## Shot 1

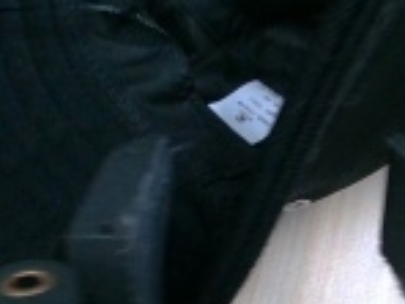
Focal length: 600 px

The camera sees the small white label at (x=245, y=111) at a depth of two hundred six millimetres.
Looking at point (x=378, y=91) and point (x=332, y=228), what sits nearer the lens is point (x=378, y=91).
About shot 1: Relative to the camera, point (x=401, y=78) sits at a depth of one hundred sixty millimetres.
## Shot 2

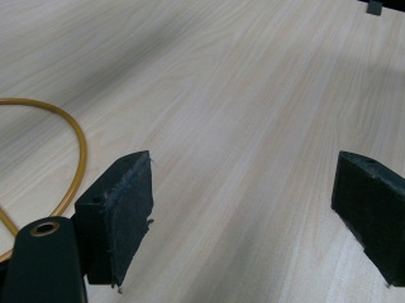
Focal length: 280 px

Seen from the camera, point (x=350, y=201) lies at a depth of eighty-eight millimetres.
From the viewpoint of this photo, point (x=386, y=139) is two hundred thirty-eight millimetres away.
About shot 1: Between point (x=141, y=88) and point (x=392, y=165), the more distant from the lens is point (x=141, y=88).
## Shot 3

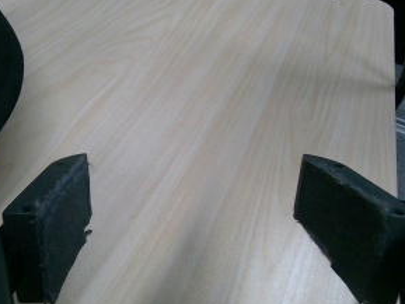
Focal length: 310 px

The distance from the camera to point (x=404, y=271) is seventy-four millimetres.
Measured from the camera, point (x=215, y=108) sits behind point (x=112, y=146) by forty-three millimetres.
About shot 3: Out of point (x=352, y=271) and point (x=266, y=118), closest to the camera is point (x=352, y=271).
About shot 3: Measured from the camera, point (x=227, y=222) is one hundred eighty-eight millimetres away.
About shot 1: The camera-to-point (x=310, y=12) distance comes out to two hundred sixteen millimetres.
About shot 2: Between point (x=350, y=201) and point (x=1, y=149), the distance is two hundred forty-five millimetres.
